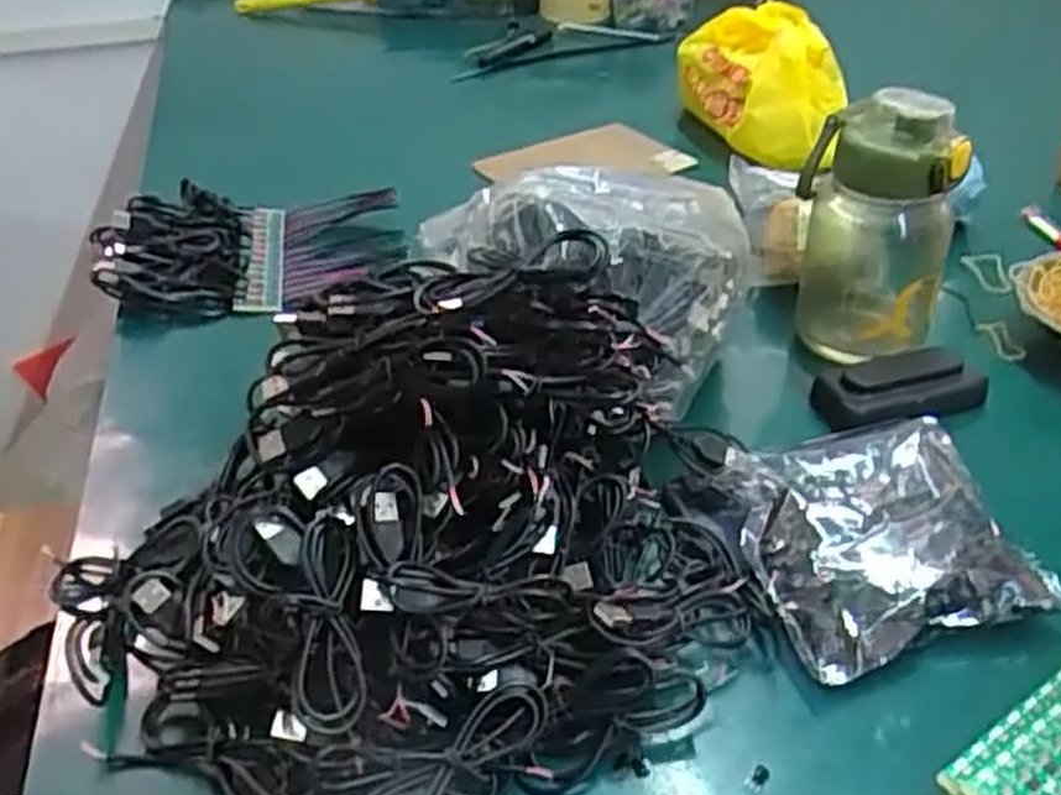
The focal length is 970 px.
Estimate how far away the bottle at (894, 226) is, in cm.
61.6
